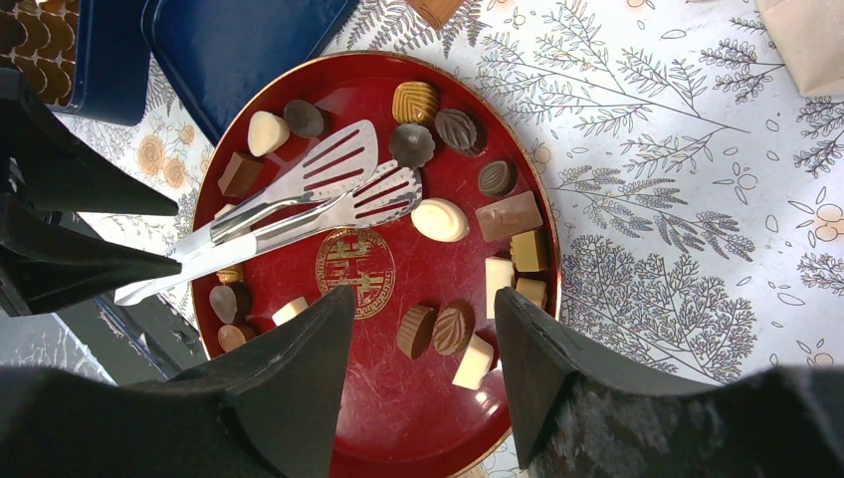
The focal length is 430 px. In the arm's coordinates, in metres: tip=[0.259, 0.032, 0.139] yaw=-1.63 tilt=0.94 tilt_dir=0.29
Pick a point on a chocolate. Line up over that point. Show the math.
Chocolate: at (417, 321)
Spot straight below the gripper: (507, 273)
Error right in the picture ≈ -0.059 m
Error up in the picture ≈ -0.033 m
Picture right, in the arm's axes = (cos(yaw), sin(yaw)) = (cos(-1.63), sin(-1.63)) = (-0.059, -0.998)
Picture up, in the arm's axes = (-sin(yaw), cos(yaw)) = (0.998, -0.059)
Move = error right · picture right + error up · picture up = -0.059 · (-0.059, -0.998) + (-0.033) · (0.998, -0.059) = (-0.029, 0.061) m
Goal = tip + move = (0.259, 0.032) + (-0.029, 0.061) = (0.230, 0.093) m
Distance to move = √((-0.029)² + 0.061²) = 0.068 m
Already lined up (within 0.02 m)? 0.068 ≥ 0.02, so no
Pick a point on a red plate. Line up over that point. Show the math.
Red plate: at (420, 427)
Spot straight below the gripper: (507, 273)
Error right in the picture ≈ -0.067 m
Error up in the picture ≈ -0.112 m
Picture right, in the arm's axes = (cos(yaw), sin(yaw)) = (cos(-1.63), sin(-1.63)) = (-0.059, -0.998)
Picture up, in the arm's axes = (-sin(yaw), cos(yaw)) = (0.998, -0.059)
Move = error right · picture right + error up · picture up = -0.067 · (-0.059, -0.998) + (-0.112) · (0.998, -0.059) = (-0.108, 0.073) m
Goal = tip + move = (0.259, 0.032) + (-0.108, 0.073) = (0.151, 0.105) m
Distance to move = √((-0.108)² + 0.073²) = 0.130 m
Already lined up (within 0.02 m)? 0.130 ≥ 0.02, so no
